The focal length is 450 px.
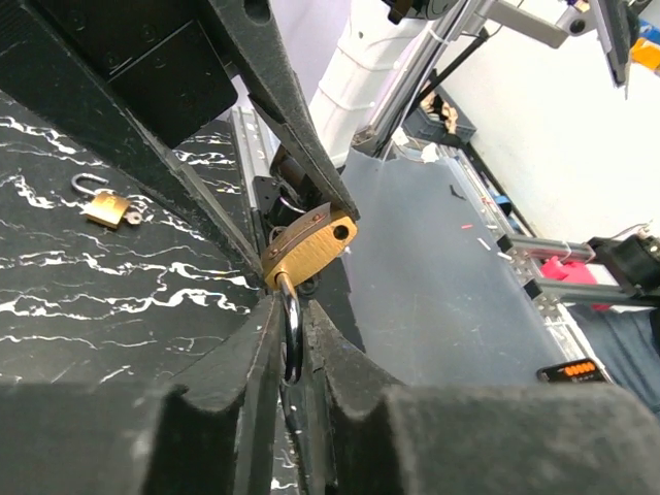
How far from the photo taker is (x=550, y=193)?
245.6 cm

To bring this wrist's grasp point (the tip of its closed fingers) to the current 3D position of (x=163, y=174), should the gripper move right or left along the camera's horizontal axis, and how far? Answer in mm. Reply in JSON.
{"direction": "left", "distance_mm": 40}

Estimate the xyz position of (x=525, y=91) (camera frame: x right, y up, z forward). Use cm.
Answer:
(110.2, 88.6, 261.3)

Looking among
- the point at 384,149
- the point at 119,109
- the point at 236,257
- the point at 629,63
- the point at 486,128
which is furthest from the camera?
the point at 486,128

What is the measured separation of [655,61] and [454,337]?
2.171 metres

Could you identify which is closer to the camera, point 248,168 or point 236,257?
point 236,257

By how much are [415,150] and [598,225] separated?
5.473 ft

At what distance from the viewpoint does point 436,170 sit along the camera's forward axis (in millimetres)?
991

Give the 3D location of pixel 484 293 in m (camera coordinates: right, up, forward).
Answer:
(0.259, -0.078, 0.776)

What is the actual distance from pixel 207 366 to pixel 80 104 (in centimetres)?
8.9

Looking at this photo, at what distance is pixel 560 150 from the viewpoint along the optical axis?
7.946 ft

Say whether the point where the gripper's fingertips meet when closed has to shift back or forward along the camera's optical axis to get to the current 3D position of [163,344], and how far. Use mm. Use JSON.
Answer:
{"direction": "forward", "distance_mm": 316}

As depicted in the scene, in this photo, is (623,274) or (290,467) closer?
(290,467)

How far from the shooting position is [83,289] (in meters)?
0.464

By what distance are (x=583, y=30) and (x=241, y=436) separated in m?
0.969

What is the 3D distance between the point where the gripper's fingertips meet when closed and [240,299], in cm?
41.3

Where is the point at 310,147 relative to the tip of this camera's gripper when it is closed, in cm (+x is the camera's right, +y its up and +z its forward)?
(0.7, 5.4, 0.7)

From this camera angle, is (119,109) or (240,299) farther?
(240,299)

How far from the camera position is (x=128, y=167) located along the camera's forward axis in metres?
0.137

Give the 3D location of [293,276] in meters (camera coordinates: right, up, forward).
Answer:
(-0.013, -0.010, 0.158)

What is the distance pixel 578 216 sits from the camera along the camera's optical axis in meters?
2.330

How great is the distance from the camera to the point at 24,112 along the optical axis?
0.591m

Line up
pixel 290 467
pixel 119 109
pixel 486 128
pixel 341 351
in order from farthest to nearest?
pixel 486 128
pixel 290 467
pixel 119 109
pixel 341 351

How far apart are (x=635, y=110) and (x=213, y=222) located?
251.1cm

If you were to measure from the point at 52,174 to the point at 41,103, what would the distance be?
1.672 feet

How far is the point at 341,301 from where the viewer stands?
0.618 metres

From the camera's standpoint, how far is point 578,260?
3.172ft
